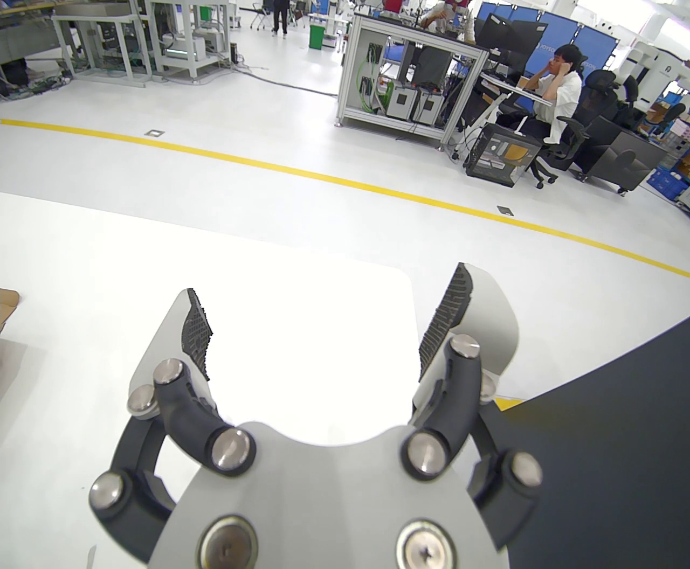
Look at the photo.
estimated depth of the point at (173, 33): 2903 millimeters
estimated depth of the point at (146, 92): 2593 millimeters
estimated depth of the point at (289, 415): 275 millimeters
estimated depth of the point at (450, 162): 2504 millimeters
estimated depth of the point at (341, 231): 1557 millimeters
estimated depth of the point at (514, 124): 2275 millimeters
